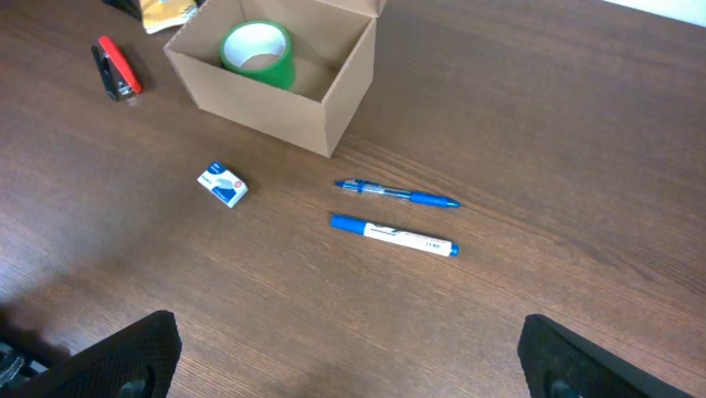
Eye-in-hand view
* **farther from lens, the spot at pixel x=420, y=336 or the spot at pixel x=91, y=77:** the spot at pixel x=91, y=77
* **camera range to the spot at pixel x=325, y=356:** 13.7 inches
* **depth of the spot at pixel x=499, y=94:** 18.8 inches
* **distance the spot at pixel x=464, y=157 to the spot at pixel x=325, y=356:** 10.9 inches
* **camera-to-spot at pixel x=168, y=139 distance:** 17.8 inches
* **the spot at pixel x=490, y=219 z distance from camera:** 16.0 inches
